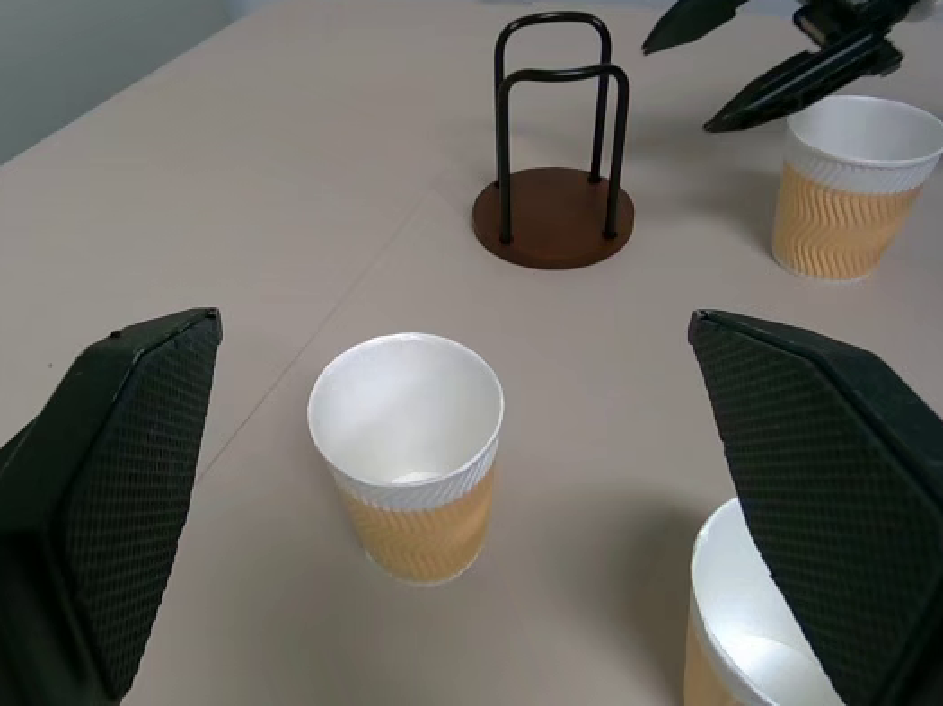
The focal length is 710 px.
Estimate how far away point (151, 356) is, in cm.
7.8
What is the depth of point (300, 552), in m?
0.308
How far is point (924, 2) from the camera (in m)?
0.316
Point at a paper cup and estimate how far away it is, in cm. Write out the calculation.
Position in the image: (406, 408)
Opposite edges: (405, 335), (405, 581)
Size in pixels = 581 - 335 = 246 px
Real size ≈ 10.1 cm
Depth = focal length × real size / size in pixels = 710 × 10.1 / 246 = 29.2 cm
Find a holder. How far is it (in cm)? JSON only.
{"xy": [575, 212], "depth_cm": 45.0}
